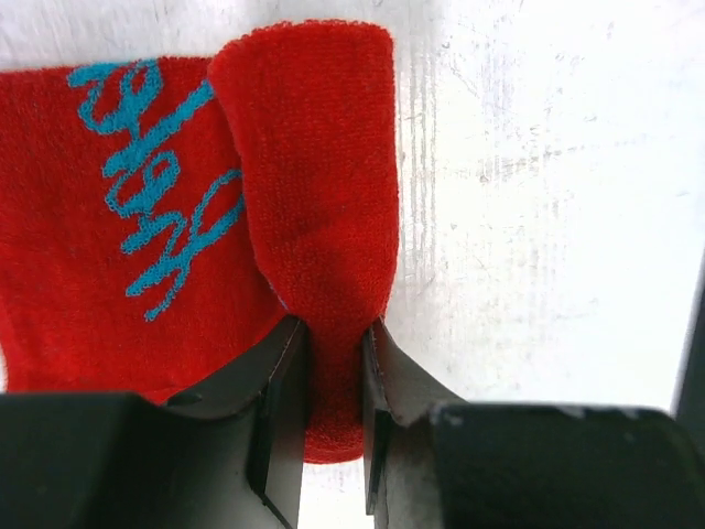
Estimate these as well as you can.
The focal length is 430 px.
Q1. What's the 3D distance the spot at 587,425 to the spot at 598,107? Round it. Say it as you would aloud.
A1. Seventeen centimetres.

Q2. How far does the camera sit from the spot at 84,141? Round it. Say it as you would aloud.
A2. Fourteen centimetres.

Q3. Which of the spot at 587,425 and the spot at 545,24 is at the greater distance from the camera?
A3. The spot at 545,24.

